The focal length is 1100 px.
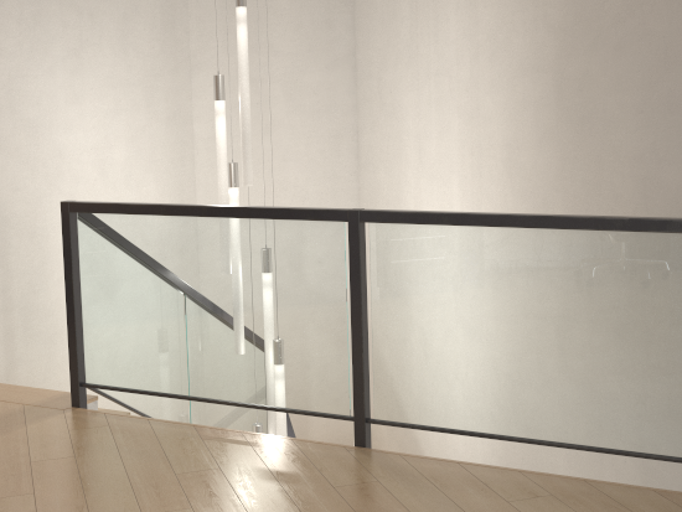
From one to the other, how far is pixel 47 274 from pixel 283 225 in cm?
235

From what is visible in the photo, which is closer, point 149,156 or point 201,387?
point 201,387

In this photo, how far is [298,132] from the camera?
7990 millimetres

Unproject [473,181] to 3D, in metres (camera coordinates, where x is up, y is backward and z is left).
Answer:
(0.42, -6.25, -0.75)

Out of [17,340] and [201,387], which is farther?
[17,340]

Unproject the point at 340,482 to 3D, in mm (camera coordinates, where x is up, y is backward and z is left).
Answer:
(-865, -4265, 2)

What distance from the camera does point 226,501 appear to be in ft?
13.5

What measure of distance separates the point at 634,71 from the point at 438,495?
1.94m

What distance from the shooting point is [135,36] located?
280 inches

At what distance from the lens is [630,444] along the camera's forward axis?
416 centimetres

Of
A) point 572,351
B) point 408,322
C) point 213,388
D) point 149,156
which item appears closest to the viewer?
point 572,351

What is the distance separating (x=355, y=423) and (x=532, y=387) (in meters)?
0.80

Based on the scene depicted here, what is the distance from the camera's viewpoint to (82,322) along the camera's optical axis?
5334 mm

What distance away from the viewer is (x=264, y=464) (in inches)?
177

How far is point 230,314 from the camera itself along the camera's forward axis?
16.1 feet

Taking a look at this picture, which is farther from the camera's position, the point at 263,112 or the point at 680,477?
the point at 263,112

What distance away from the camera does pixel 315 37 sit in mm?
7934

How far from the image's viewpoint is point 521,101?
18.4 feet

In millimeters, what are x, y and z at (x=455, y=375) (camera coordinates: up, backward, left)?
(-474, -4439, -459)

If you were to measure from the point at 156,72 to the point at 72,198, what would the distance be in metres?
1.18

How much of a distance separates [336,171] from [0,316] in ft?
9.39

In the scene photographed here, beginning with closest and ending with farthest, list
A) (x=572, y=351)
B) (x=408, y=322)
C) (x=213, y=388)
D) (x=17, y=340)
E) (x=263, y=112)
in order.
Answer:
(x=572, y=351) < (x=408, y=322) < (x=213, y=388) < (x=17, y=340) < (x=263, y=112)

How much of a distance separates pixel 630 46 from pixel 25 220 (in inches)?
140
